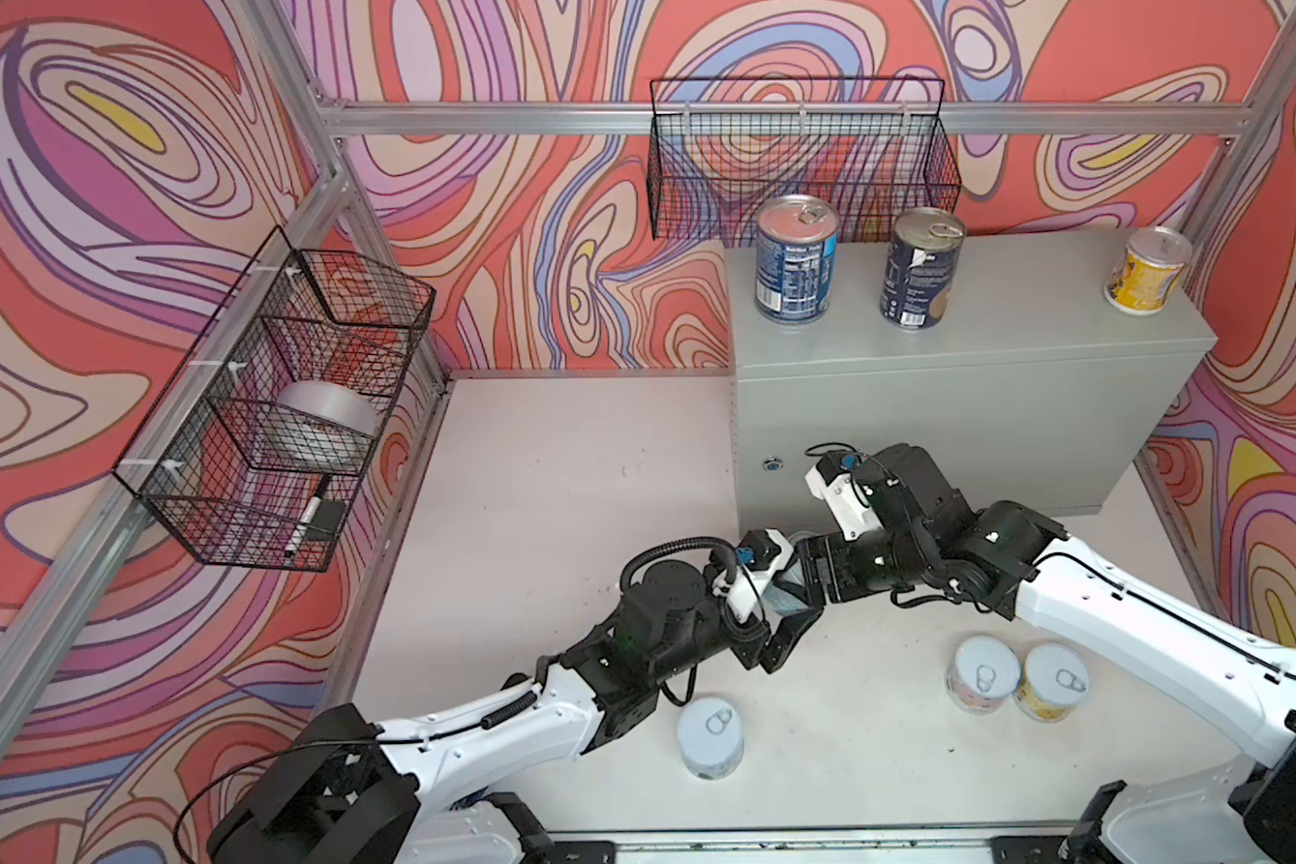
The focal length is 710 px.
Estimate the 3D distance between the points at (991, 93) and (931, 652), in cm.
74.2
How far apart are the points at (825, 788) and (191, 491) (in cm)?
72.3
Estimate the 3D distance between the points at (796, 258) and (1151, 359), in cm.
42.8
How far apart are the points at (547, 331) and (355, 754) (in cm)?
85.1
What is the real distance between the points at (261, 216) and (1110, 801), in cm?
110.7
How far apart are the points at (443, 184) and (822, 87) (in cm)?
54.6
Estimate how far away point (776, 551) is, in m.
0.686
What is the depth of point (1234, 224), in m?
0.997
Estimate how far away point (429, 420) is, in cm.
122.6
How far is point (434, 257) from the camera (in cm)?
109.7
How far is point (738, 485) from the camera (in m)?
0.974
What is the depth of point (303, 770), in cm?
43.5
